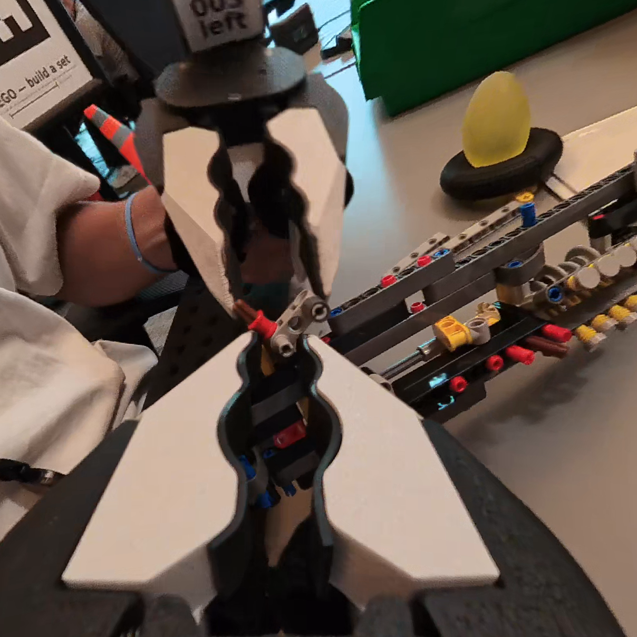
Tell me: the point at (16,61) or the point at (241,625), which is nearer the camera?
The point at (241,625).
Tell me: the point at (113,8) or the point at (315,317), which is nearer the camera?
The point at (315,317).
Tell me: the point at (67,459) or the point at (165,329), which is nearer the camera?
The point at (67,459).
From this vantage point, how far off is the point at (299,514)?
0.198 m.
